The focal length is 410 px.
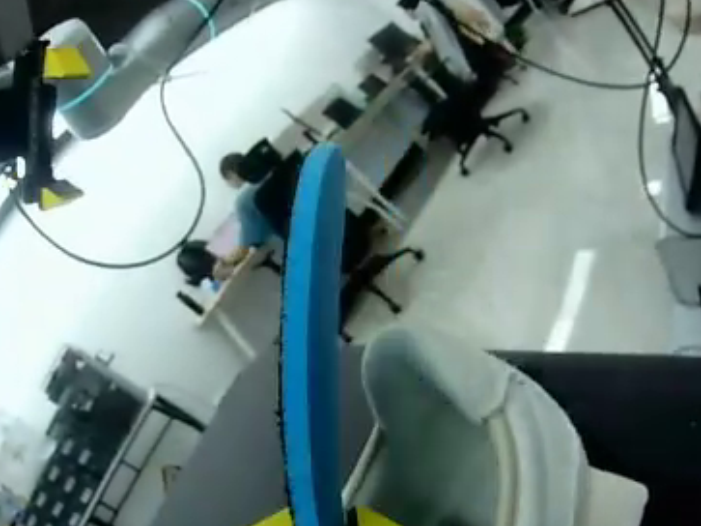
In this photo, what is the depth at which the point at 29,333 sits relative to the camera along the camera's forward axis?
219.9 centimetres

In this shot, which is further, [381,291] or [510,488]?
[381,291]

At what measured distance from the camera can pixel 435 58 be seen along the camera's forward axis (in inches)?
135.08

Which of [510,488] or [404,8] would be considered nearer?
[510,488]

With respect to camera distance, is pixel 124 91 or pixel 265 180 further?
pixel 265 180

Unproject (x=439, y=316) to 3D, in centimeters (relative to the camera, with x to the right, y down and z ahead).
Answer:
(40.2, 23.1, 180.4)

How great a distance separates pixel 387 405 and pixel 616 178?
5.858ft

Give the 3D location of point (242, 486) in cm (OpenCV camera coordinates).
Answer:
(-12.0, 24.4, 39.1)

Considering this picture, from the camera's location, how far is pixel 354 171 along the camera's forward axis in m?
2.992

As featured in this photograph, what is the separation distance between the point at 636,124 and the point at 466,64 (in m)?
1.186

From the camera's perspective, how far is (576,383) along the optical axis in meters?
0.184

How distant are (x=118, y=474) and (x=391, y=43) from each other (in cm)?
459.2

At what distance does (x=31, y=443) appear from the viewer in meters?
1.840

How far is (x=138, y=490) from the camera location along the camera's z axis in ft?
7.773

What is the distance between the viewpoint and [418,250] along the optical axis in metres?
2.361

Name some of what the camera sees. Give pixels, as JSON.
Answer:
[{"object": "insole", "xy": [313, 362]}]

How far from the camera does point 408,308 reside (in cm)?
206.9

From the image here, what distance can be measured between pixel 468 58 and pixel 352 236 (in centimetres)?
157.0
